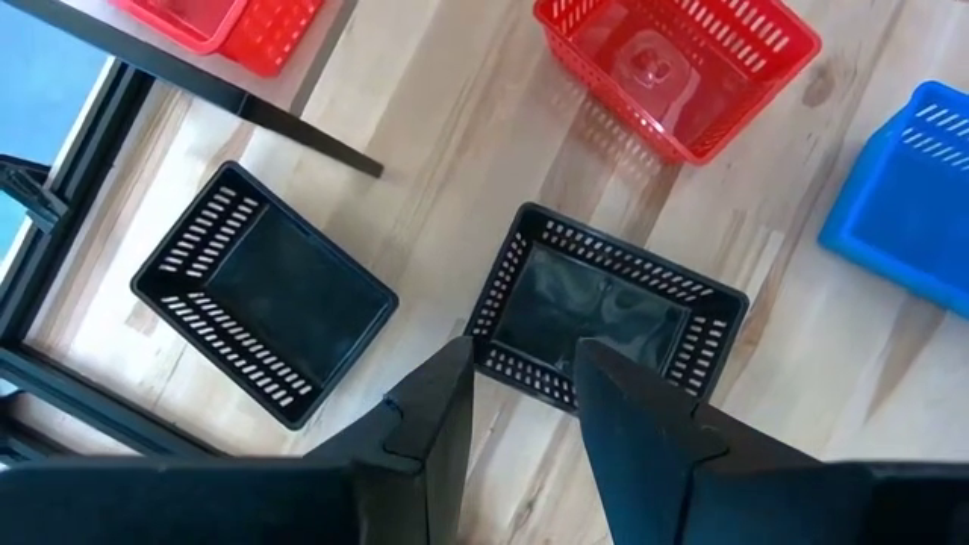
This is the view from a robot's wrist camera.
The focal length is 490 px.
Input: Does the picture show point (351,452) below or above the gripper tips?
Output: In the picture, point (351,452) is below the gripper tips.
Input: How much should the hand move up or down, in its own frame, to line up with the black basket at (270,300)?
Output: It's 3.6 inches down in the gripper's frame.
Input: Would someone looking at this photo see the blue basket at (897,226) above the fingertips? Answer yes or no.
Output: Yes.
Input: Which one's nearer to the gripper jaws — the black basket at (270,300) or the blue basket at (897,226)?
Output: The black basket.
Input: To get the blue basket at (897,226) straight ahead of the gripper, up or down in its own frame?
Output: You'd move down.
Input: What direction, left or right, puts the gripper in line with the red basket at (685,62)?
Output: It's right for the red basket at (685,62).
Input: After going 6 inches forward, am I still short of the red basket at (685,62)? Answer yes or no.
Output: yes
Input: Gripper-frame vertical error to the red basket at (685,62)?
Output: Shift 3.2 inches up.
